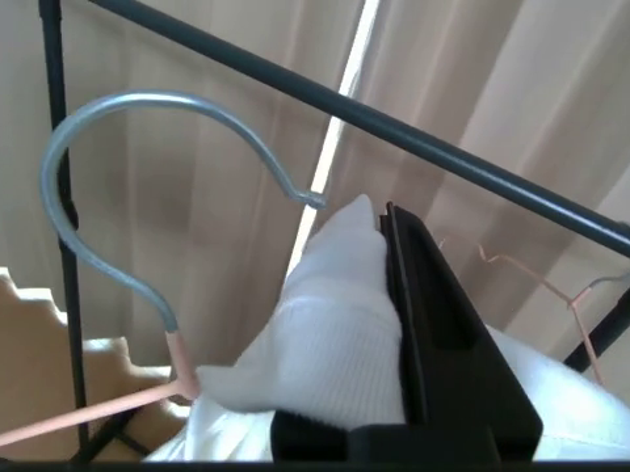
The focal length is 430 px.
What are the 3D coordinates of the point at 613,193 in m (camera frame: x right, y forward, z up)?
(0.395, 0.520, 0.057)

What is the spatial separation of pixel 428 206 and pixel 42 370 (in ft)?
4.210

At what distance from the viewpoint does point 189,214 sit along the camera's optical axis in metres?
0.926

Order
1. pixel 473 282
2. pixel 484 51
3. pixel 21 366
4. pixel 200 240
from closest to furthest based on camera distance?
pixel 484 51 → pixel 473 282 → pixel 200 240 → pixel 21 366

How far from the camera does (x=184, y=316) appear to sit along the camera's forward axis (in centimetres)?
112.8

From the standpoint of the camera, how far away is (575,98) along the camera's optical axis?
0.489 meters

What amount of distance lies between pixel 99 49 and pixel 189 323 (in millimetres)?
669

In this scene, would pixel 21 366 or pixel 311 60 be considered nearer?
pixel 311 60

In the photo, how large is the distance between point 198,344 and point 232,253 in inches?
14.71

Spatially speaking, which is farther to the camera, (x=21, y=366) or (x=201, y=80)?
(x=21, y=366)

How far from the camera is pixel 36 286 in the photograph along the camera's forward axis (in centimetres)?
146.5

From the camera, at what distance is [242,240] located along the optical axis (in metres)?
0.899

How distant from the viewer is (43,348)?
1.381m

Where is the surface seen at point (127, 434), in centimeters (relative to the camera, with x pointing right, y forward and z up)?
(-52.8, 123.3, -56.6)

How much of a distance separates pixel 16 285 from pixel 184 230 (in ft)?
3.107

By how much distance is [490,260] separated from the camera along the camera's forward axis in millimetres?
635

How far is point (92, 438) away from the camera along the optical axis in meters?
1.189

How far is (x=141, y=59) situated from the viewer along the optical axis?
2.514ft

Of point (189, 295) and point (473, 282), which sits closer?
point (473, 282)

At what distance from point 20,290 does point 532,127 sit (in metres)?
1.665

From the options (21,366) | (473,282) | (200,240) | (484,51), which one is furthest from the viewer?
(21,366)

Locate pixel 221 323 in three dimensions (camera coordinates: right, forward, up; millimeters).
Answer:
(-232, 1084, -219)

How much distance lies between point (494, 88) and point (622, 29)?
14.7 centimetres
